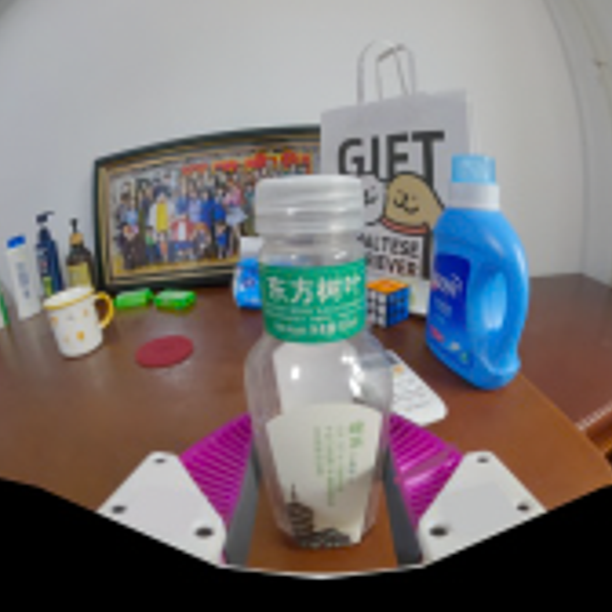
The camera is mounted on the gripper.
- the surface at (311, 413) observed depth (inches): 4
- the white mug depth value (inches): 15
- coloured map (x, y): not in the image
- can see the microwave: no
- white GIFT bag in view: yes
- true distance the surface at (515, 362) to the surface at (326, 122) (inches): 20
